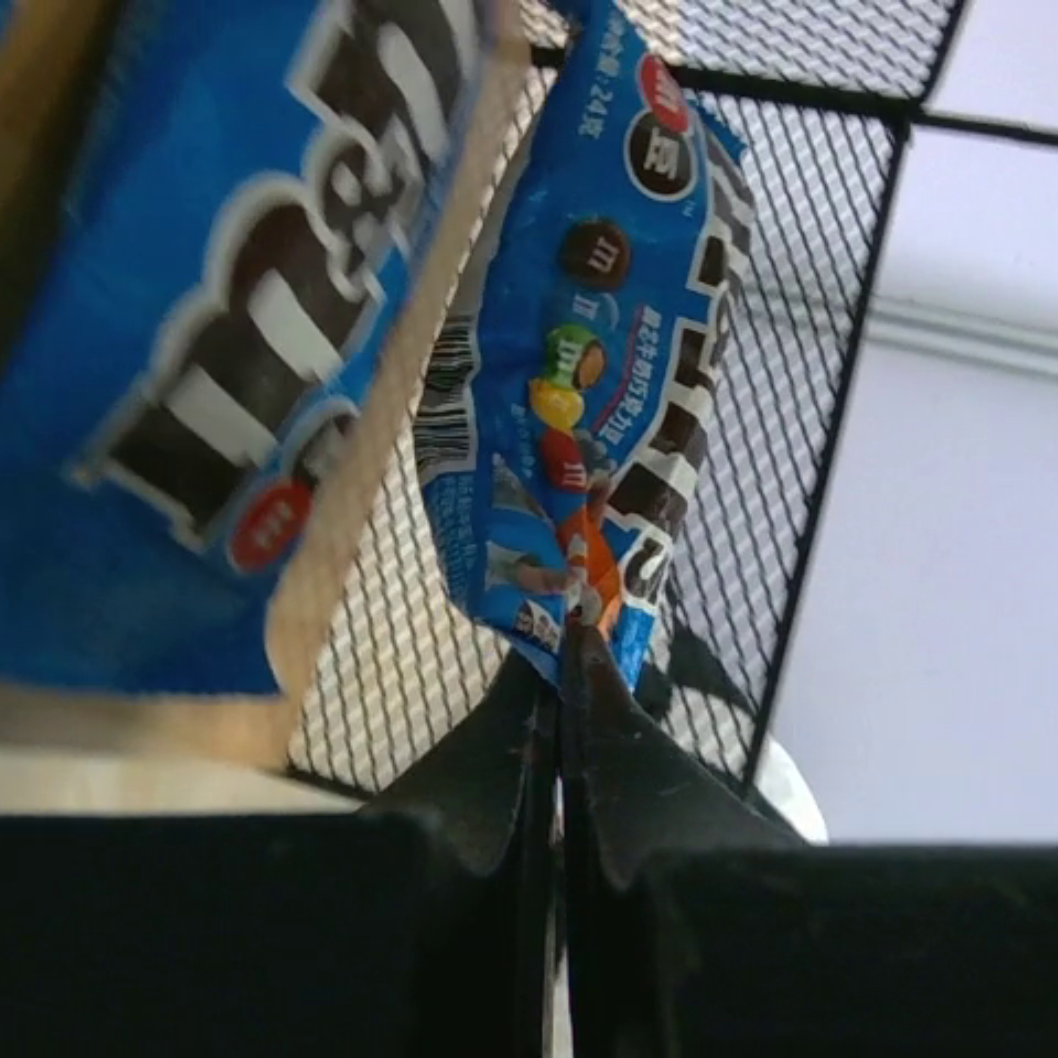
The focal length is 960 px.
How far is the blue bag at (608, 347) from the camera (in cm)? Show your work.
True span: about 4.2 cm
Edges: (457, 303), (715, 379)
Apparent span = sqrt((715 - 457)^2 + (379 - 303)^2) = 269 px
Distance = focal length * true span / apparent span = 960 * 4.2 / 269 = 15.0 cm
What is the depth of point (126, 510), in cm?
8.7
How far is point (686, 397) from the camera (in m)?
0.149
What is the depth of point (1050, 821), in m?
0.705
